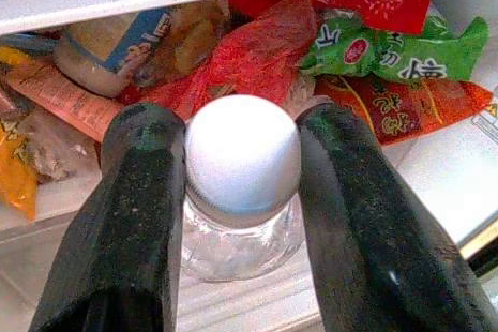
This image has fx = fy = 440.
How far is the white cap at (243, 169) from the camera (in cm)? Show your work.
Physical size ≈ 2.9 cm
Edges: (243, 95), (243, 226)
Size in the image = 226 − 95 = 131 px
Distance from the camera = focal length × physical size ÷ size in the image = 440 × 2.9 ÷ 131 = 9.7 cm
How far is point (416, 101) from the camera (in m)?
0.453
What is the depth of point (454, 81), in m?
0.453
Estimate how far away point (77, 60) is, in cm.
39.5
